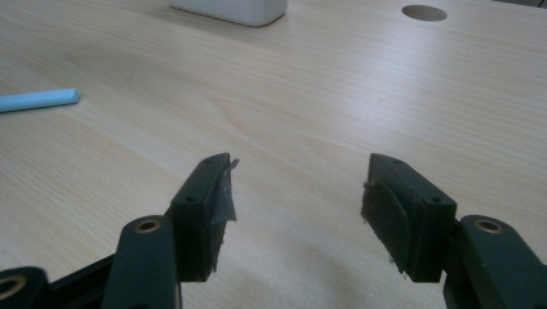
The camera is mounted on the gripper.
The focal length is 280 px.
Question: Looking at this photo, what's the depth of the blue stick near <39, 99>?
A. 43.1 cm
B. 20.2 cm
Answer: B

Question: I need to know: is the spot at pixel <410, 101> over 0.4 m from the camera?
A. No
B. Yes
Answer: A

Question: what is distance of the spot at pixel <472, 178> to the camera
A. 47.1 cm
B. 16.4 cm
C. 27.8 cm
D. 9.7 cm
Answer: B

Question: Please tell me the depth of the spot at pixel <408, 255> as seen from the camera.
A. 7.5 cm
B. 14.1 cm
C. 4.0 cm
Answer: A

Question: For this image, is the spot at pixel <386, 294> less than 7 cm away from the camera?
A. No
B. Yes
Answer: A

